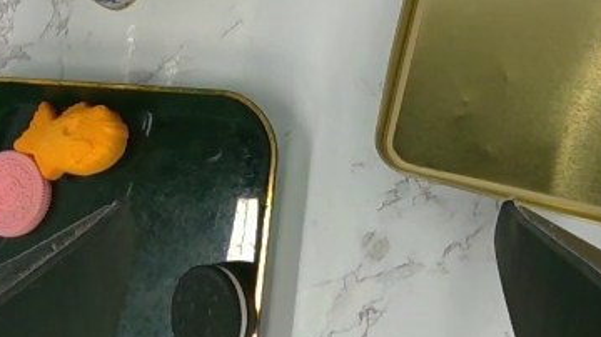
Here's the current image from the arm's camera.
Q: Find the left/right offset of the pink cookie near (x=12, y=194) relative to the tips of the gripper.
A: Left: 15.5 cm.
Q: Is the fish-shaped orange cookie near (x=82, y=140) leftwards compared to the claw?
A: Yes.
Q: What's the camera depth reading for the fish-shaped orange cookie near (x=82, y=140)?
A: 31.5 cm.
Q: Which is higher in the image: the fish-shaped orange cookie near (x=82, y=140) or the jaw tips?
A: The fish-shaped orange cookie near (x=82, y=140).
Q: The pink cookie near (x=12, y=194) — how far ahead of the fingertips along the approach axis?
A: 11.3 cm.
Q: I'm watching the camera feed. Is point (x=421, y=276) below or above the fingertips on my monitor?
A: Below.
